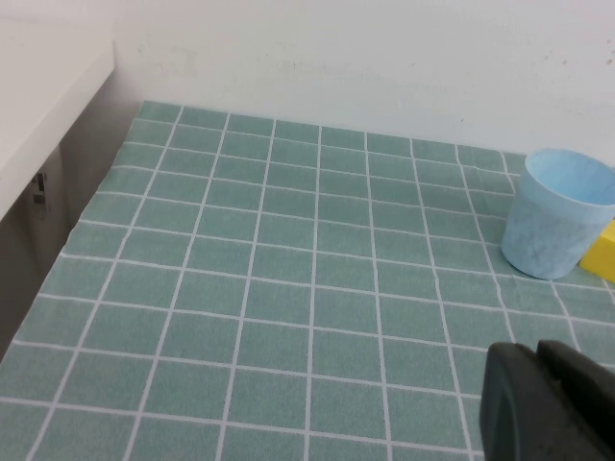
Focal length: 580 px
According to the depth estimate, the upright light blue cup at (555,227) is 470 mm from the camera.
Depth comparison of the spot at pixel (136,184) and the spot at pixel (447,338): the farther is the spot at pixel (136,184).
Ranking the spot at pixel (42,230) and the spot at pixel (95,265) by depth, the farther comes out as the spot at pixel (42,230).
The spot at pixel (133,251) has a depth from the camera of 453 mm.
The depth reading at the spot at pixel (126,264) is 440 mm.
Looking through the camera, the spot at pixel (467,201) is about 578 mm away.
